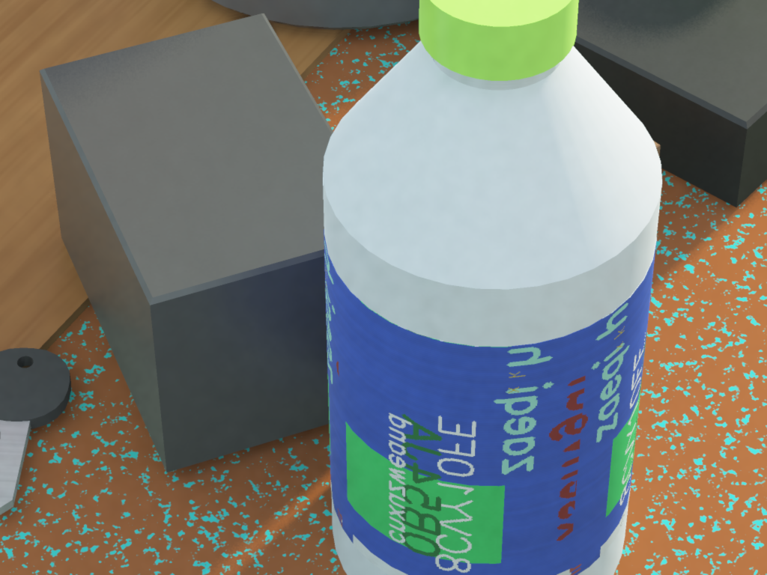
Out of the bottle at (487, 302) and the spot at pixel (649, 353), closest to the camera is the bottle at (487, 302).
From the spot at pixel (340, 407) to the key at (26, 407) it is 10.2 cm.
Between the key at (26, 407) and the spot at pixel (638, 305), the one closer to the camera is the spot at pixel (638, 305).
The estimated distance from the block at (199, 230) to the bottle at (487, 302) is 10.3 cm.
Seen from the camera, the spot at pixel (590, 171) lies at a depth of 47.5 cm.
A string stretched from the spot at pixel (590, 171) to the spot at pixel (649, 353) would measure 14.7 cm.
